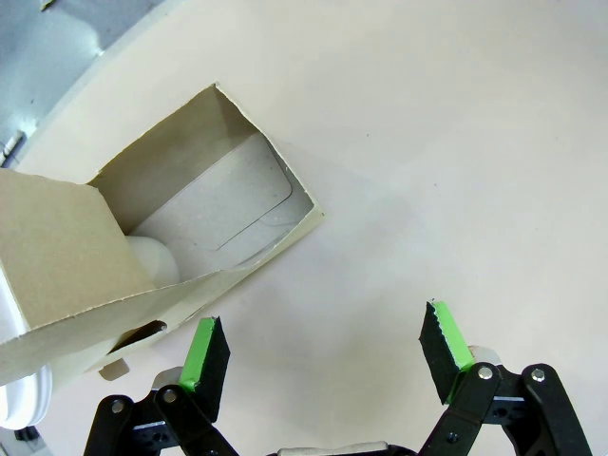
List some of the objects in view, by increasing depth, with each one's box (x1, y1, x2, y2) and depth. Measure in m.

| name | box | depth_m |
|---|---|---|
| white round object | [126, 236, 180, 288] | 0.232 |
| open cardboard box | [0, 86, 323, 386] | 0.256 |

